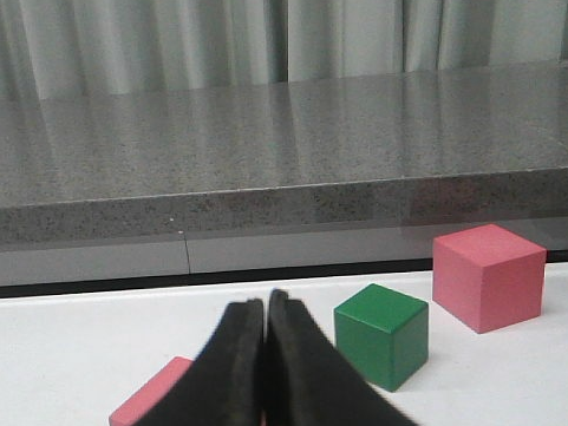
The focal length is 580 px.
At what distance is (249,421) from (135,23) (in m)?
1.133

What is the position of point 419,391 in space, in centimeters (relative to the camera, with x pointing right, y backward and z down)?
(9.4, -40.9, 12.4)

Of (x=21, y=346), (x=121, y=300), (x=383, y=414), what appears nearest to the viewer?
(x=383, y=414)

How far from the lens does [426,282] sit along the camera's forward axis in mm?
546

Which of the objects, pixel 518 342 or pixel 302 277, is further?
pixel 302 277

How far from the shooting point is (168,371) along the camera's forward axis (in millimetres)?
345

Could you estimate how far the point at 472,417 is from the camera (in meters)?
0.385

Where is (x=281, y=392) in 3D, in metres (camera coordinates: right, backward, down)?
(0.000, -0.094, 0.029)

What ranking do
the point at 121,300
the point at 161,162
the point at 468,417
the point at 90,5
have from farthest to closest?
1. the point at 90,5
2. the point at 161,162
3. the point at 121,300
4. the point at 468,417

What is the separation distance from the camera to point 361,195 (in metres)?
0.533

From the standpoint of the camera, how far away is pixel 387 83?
103.8 centimetres

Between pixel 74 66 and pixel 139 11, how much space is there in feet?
0.567

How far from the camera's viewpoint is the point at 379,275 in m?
0.565

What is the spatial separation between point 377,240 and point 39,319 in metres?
0.325

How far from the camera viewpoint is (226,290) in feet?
1.837

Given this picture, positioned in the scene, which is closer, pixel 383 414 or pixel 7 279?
pixel 383 414

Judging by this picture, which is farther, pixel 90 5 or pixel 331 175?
pixel 90 5

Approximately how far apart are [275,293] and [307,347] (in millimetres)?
30

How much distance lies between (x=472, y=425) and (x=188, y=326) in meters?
0.243

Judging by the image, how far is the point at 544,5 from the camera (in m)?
1.110

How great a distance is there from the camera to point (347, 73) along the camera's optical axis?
1137 mm

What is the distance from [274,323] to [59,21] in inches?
45.21

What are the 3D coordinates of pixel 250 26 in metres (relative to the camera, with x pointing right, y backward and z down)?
(-0.063, -1.105, -0.358)
